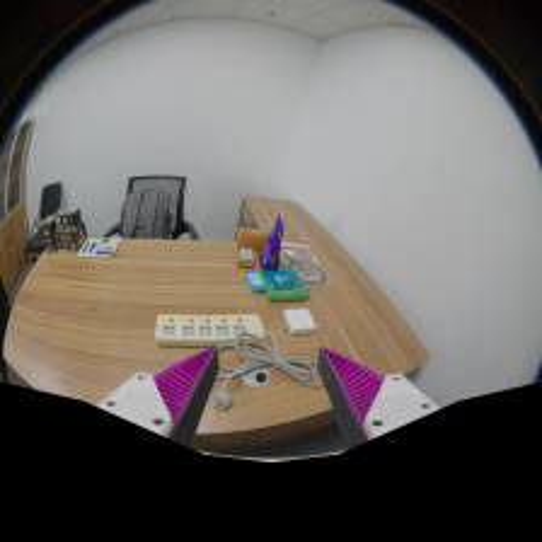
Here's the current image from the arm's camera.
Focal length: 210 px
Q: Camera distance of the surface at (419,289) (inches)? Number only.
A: 28.2
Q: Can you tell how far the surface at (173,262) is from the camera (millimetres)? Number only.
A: 699
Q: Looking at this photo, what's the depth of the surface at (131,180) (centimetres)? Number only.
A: 105.9
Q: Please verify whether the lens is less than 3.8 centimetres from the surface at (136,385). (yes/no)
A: no
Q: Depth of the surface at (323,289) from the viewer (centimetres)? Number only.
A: 78.3
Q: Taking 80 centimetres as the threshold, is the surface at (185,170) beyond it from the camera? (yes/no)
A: yes
